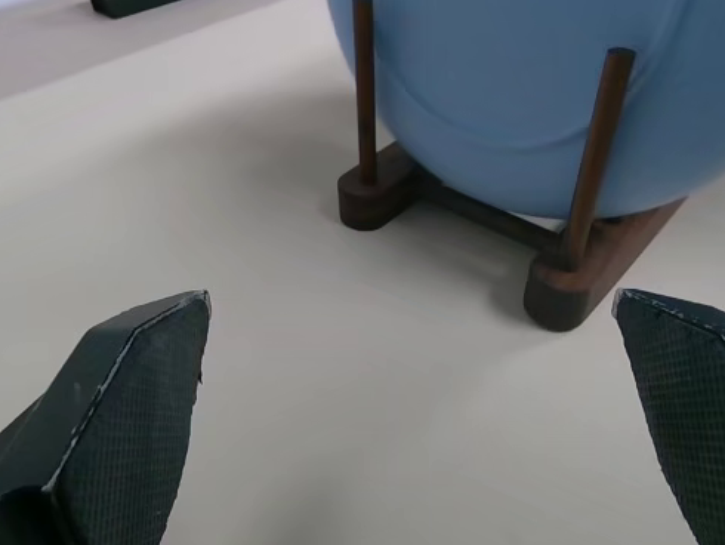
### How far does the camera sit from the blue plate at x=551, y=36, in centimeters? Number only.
17.1

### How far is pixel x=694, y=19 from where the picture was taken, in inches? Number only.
5.8

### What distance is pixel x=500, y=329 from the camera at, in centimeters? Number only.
20.5

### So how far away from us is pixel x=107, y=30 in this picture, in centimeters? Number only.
47.4

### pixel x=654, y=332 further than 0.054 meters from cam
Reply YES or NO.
YES

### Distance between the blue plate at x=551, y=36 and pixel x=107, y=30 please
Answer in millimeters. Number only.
425

